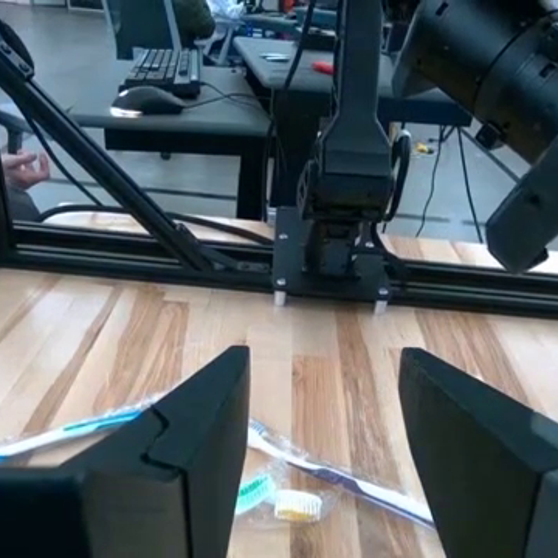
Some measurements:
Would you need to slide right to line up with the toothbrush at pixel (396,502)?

yes

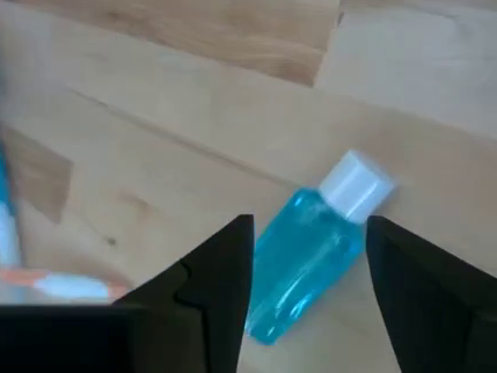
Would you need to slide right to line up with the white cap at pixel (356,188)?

yes

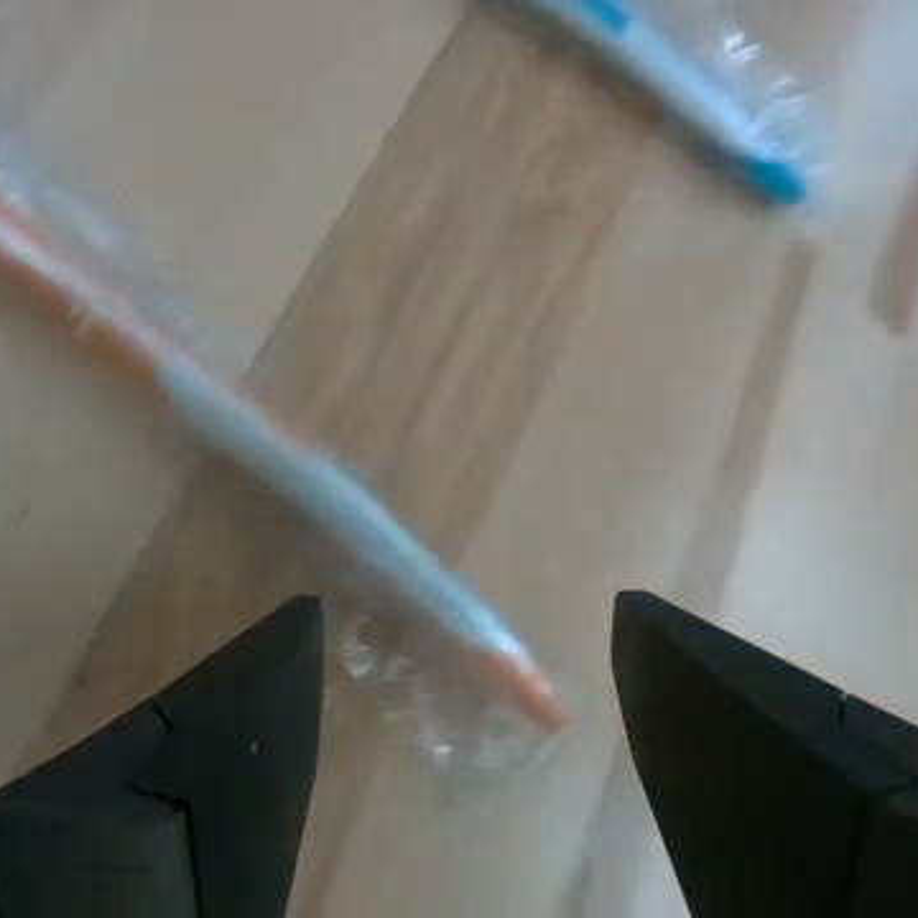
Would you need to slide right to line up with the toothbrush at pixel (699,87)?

yes

